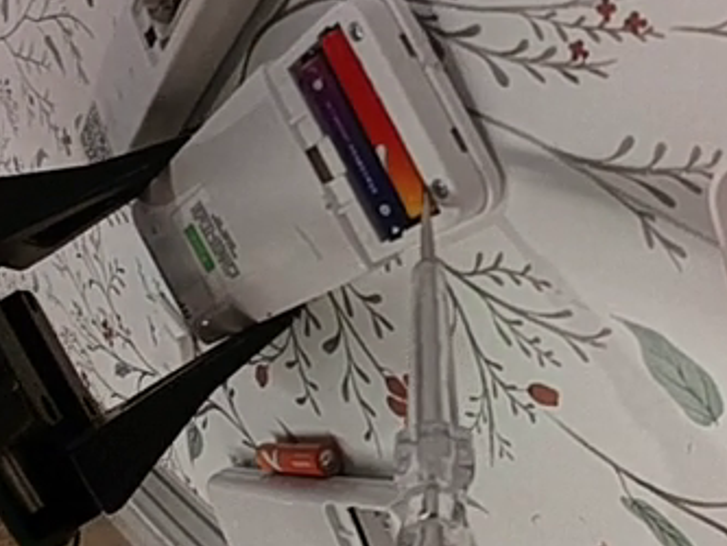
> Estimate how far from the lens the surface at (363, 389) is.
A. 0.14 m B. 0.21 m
B.
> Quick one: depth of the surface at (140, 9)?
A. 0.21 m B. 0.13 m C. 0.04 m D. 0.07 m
A.
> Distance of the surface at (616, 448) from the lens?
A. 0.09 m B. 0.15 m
B.
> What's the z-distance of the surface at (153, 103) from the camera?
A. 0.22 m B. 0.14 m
A.
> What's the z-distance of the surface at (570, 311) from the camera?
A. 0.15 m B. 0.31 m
A.
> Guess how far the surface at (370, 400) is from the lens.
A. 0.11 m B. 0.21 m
B.
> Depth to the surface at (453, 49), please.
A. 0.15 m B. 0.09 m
A.
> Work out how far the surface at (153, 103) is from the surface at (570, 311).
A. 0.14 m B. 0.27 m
A.
